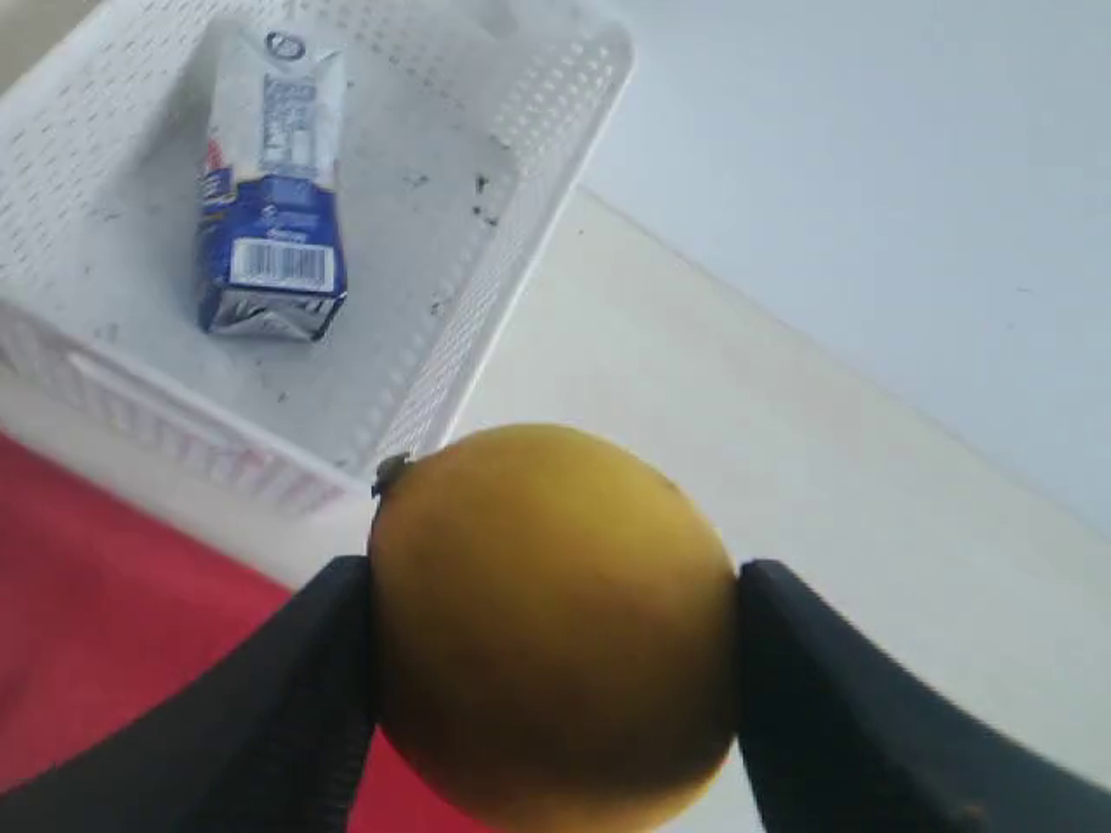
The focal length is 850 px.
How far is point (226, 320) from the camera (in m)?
0.300
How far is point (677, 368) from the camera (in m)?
0.406
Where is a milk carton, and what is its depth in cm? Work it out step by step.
Position in the image: (268, 183)
Edges: (202, 179), (335, 179)
Size in the image = 335 - 202 = 133 px
Actual size ~ 4.4 cm
Depth = focal length * actual size / size in the image = 850 * 4.4 / 133 = 28.1 cm
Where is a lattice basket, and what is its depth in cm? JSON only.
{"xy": [450, 261], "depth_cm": 36.7}
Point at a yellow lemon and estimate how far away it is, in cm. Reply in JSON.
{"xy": [552, 620], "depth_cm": 9.7}
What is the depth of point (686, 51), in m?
0.334
